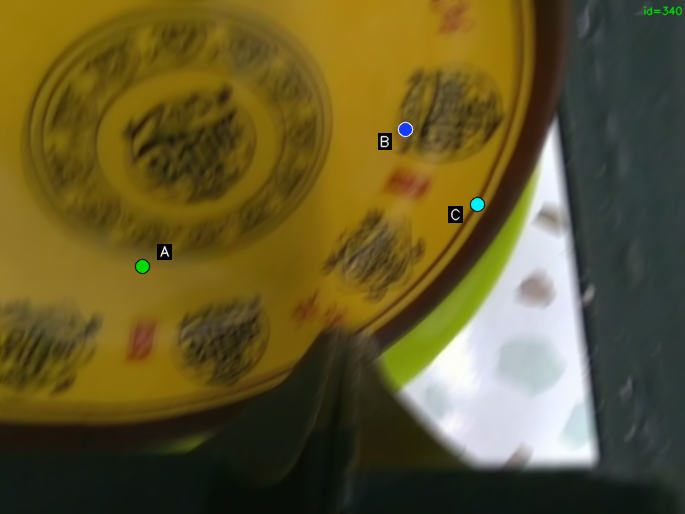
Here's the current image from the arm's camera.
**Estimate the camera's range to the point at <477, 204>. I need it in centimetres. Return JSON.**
{"result_cm": 14.4}

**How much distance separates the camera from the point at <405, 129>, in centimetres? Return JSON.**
{"result_cm": 14.3}

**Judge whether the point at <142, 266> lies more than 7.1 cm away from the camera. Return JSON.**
{"result": true}

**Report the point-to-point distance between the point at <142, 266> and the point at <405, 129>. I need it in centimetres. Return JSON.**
{"result_cm": 7.4}

